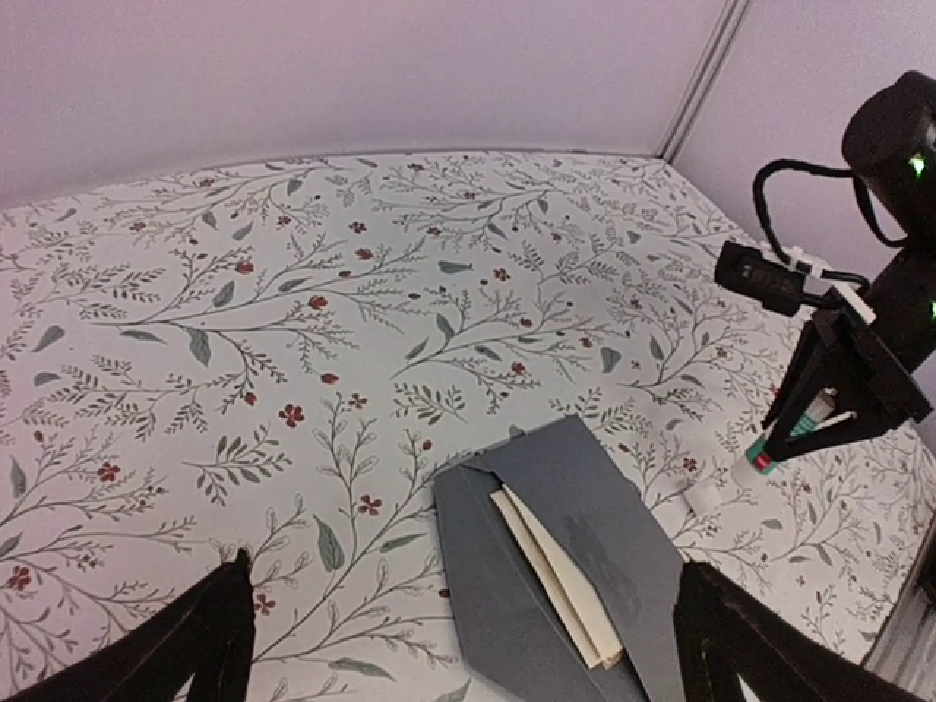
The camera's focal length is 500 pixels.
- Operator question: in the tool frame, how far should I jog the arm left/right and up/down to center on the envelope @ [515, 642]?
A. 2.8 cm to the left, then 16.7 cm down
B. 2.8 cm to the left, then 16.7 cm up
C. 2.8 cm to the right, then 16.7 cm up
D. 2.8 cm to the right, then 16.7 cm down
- D. 2.8 cm to the right, then 16.7 cm down
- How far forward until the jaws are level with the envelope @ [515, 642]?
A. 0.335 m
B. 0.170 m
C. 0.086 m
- C. 0.086 m
